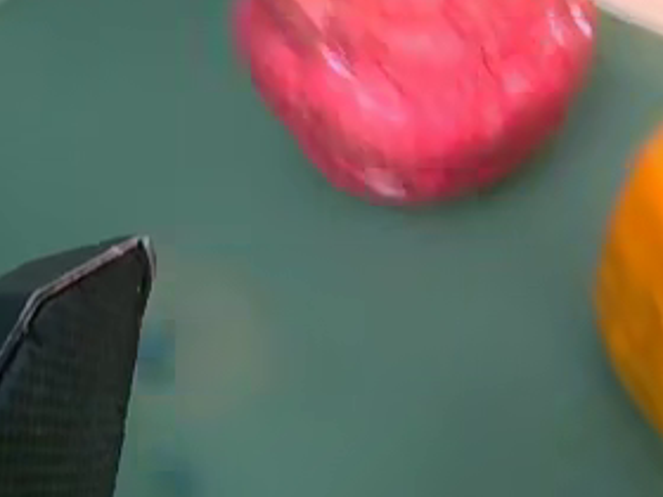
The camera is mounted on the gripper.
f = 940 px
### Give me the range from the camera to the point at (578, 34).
Approx. 200 mm

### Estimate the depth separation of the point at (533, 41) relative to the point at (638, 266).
Approx. 40 mm

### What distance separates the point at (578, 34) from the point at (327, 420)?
Approx. 98 mm

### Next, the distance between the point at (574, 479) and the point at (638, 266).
Approx. 46 mm

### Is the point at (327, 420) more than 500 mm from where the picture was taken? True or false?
False

